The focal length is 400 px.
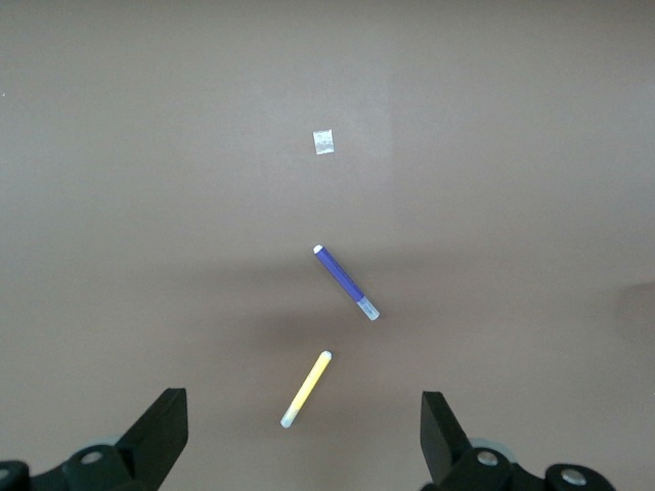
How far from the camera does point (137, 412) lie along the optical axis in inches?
23.51

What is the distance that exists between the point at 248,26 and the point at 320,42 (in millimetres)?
96

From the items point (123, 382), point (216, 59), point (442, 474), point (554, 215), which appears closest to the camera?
point (442, 474)

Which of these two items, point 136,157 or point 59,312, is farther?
point 59,312

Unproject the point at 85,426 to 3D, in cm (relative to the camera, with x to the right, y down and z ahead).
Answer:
(-37.4, 26.9, 60.0)

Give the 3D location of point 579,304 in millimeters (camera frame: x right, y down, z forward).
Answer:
(363, 79, 574)

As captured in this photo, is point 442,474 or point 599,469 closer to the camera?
point 442,474

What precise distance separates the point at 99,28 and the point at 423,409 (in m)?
0.600

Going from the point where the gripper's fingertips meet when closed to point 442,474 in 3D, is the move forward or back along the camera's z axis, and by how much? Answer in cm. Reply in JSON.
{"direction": "back", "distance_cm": 4.3}

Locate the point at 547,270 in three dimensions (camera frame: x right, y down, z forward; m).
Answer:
(0.310, 0.030, 0.565)

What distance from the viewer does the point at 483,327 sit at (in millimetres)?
578

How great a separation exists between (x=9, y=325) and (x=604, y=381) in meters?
0.886

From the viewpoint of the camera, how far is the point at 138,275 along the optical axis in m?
0.562

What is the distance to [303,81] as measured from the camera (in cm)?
52.0

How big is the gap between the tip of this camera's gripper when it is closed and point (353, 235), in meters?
0.401

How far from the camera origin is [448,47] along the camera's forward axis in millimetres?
514

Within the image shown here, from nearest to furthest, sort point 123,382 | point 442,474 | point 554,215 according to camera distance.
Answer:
point 442,474, point 554,215, point 123,382

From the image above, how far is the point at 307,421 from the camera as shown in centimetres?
60.2

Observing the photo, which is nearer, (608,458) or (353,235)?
(353,235)

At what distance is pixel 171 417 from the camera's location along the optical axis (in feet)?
0.446

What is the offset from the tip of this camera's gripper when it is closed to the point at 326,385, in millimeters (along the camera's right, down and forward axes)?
(5, 140, 427)

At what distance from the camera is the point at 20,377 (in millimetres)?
586

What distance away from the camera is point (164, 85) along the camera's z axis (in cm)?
51.9

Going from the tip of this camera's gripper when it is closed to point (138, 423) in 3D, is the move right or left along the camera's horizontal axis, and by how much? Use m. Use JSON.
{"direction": "left", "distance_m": 0.050}

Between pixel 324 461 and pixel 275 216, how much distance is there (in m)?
0.388

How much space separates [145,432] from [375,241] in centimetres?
45.8

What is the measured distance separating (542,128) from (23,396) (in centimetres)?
84.4
